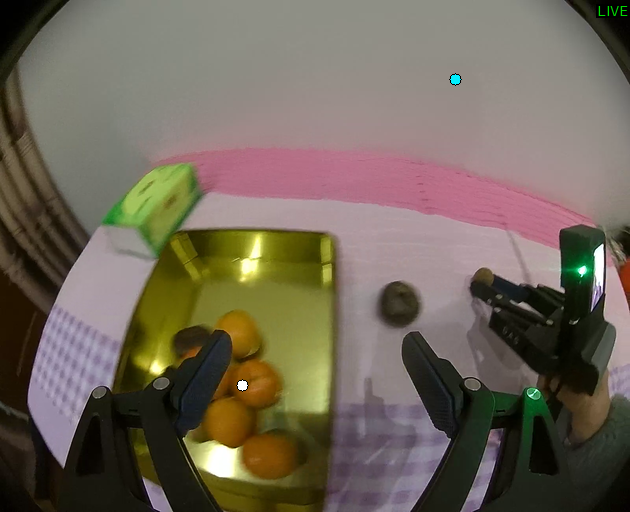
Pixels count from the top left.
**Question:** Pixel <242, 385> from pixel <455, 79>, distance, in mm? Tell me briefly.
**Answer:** Roughly 491 mm in a straight line.

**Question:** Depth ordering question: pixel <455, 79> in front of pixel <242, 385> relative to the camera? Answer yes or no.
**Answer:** no

